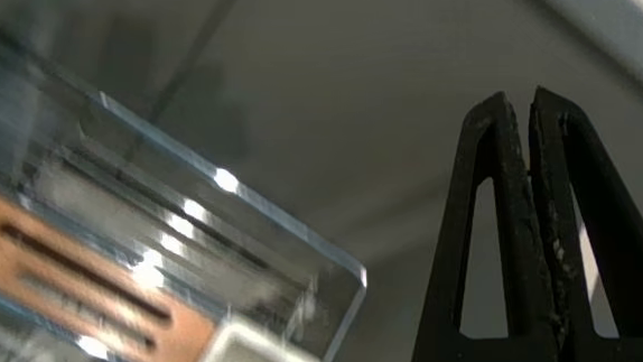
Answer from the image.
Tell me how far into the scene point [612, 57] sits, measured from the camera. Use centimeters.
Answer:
38.7
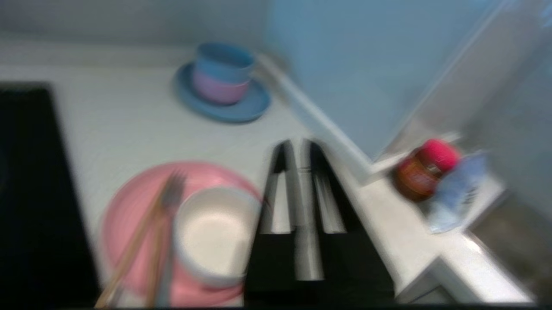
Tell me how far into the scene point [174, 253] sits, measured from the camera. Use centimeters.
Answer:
29.5
